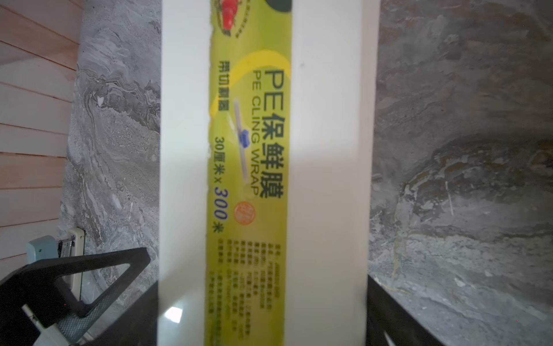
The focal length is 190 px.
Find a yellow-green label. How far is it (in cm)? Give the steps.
Location: (252, 24)
Edges: (208, 172), (287, 173)
Apparent size = sqrt((287 - 208)^2 + (173 - 172)^2) = 79 px
True size: about 2.7 cm
Depth = focal length * true size / apparent size = 190 * 2.7 / 79 = 6.5 cm
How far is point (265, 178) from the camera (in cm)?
6.6
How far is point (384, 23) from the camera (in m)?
0.182
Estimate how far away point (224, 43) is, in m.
0.066
